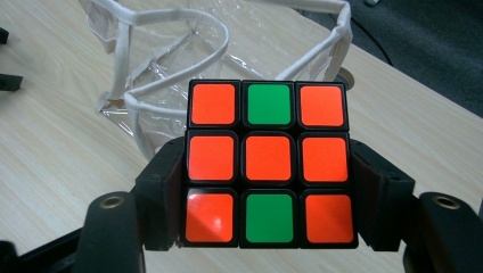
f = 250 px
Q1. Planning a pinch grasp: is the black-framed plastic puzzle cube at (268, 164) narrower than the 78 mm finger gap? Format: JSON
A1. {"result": true}

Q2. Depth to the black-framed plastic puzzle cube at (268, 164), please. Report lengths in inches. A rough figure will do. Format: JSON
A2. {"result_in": 3}

